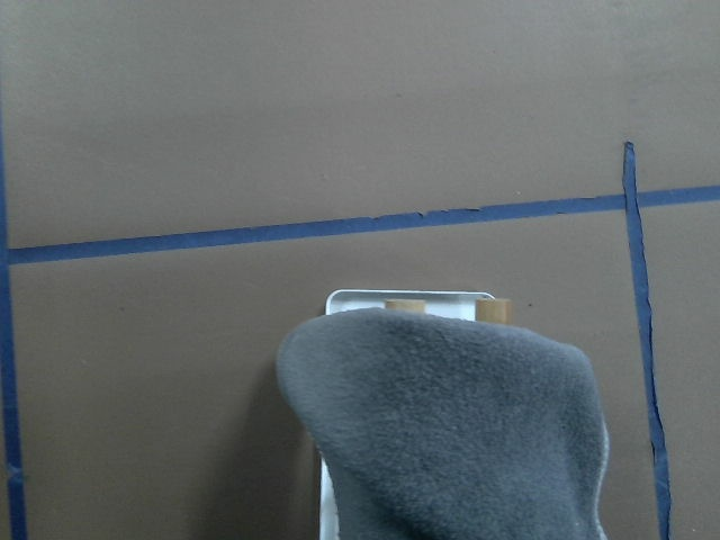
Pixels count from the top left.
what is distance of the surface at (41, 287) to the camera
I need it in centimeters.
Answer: Depth: 32.8 cm.
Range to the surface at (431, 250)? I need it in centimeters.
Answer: Close to 33.3 cm.
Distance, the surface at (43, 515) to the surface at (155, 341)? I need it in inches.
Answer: About 5.0 in, straight-line.
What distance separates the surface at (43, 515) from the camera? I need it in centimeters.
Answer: I'd estimate 32.2 cm.
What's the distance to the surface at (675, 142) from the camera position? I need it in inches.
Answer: Looks like 13.3 in.
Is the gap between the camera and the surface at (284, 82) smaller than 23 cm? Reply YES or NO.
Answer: NO.
